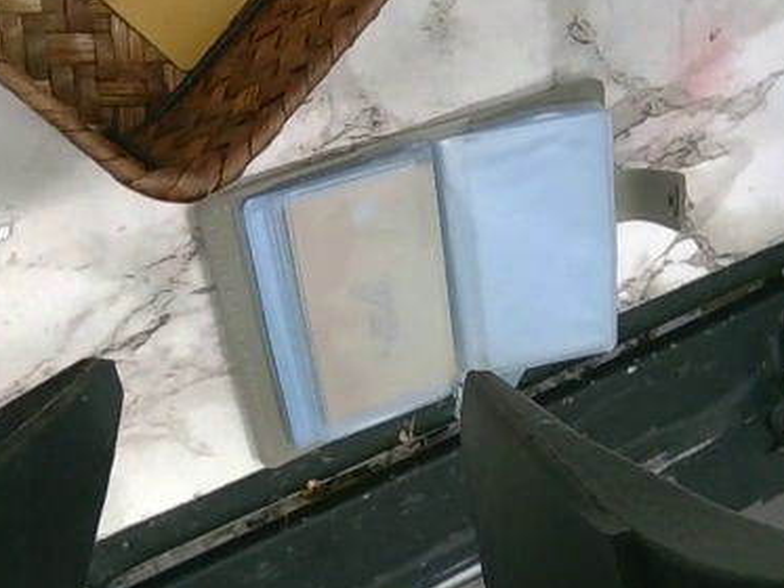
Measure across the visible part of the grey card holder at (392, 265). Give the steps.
True size ≈ 17.6 cm
Opposite edges: (224, 334), (681, 181)
Size in pixels = √((681 - 224)² + (334 - 181)²) = 482 px
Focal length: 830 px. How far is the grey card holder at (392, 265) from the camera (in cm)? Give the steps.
Depth = focal length × true size / size in pixels = 830 × 17.6 / 482 = 30.3 cm
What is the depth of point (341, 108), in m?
0.27
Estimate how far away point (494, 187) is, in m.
0.29
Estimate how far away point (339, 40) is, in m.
0.18
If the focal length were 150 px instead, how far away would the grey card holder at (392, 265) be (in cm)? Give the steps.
Depth = focal length × true size / size in pixels = 150 × 17.6 / 482 = 5.5 cm
